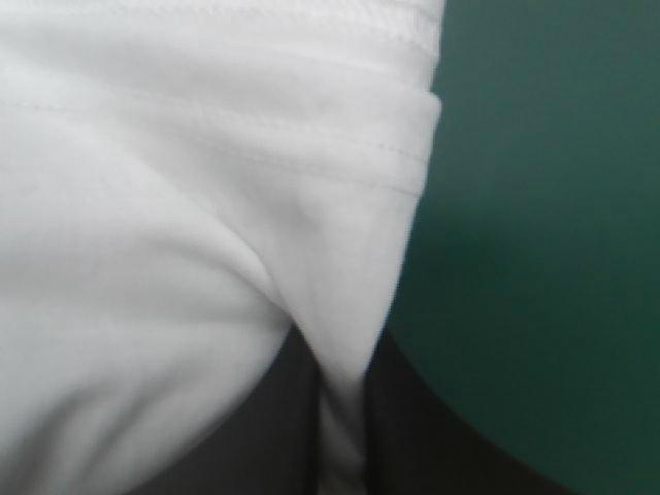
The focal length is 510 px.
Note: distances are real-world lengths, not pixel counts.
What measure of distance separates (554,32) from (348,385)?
0.311 ft

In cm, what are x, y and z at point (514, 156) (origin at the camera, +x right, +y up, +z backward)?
(4.7, 1.7, -13.0)

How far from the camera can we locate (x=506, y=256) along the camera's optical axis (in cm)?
13.7

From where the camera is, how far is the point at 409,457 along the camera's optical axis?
0.220ft

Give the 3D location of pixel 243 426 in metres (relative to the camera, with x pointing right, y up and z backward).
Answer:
(-0.013, -0.030, -0.077)

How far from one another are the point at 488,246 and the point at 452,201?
17 mm

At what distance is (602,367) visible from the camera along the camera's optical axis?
14.7cm

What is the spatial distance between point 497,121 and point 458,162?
0.045 feet

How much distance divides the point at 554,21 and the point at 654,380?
0.343ft

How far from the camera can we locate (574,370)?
14.8 cm

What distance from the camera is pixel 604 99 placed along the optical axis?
0.13 meters

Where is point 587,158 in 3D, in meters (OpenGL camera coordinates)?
(0.065, 0.016, -0.128)

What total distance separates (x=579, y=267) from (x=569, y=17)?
0.211 feet

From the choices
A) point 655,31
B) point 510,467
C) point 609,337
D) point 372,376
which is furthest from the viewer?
point 609,337

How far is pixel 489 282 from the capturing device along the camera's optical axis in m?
0.14

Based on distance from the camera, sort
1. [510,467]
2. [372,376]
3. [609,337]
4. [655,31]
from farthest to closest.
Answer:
[609,337] → [655,31] → [372,376] → [510,467]

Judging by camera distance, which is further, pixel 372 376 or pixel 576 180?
pixel 576 180

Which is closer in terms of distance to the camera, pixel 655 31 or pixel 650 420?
pixel 655 31

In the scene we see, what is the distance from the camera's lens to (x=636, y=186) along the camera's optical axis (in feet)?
0.44

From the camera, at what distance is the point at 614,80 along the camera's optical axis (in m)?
0.13

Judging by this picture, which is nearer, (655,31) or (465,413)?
(655,31)

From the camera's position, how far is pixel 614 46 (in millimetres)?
124

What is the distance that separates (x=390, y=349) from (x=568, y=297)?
0.07 m
